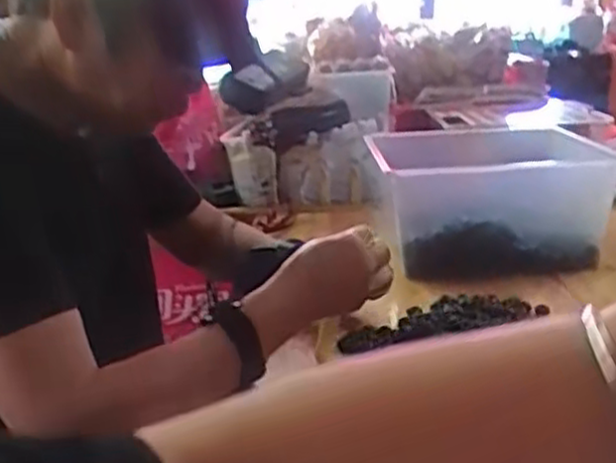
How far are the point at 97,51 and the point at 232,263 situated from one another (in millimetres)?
398

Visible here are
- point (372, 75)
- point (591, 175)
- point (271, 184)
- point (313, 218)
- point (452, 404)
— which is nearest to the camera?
point (452, 404)

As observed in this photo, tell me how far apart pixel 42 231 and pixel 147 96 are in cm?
36.9

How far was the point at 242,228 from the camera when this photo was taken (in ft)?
3.298

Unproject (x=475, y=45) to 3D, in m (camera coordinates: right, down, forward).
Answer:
(0.397, -0.440, 1.819)

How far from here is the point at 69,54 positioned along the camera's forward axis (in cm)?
67.3

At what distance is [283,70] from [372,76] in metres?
0.837

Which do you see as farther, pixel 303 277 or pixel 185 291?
pixel 185 291

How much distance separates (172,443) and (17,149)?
0.630 meters

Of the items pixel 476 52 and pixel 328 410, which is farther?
pixel 476 52

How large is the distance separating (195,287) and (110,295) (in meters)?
0.207

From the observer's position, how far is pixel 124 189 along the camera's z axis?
86.4cm

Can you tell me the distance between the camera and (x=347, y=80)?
153.1 centimetres

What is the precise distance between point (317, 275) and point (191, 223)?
1.052 feet

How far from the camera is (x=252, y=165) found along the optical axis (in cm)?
131.8

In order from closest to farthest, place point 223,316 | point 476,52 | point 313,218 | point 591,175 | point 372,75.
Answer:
point 223,316
point 591,175
point 313,218
point 372,75
point 476,52

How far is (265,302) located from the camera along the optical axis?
2.341ft

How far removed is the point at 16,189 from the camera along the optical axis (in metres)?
0.913

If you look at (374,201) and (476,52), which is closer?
(374,201)

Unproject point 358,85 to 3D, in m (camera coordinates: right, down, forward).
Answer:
(0.100, -0.286, 1.516)

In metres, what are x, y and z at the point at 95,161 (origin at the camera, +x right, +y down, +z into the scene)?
(-0.217, -0.071, 0.793)

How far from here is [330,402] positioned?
0.821 feet

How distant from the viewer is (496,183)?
90.3 cm
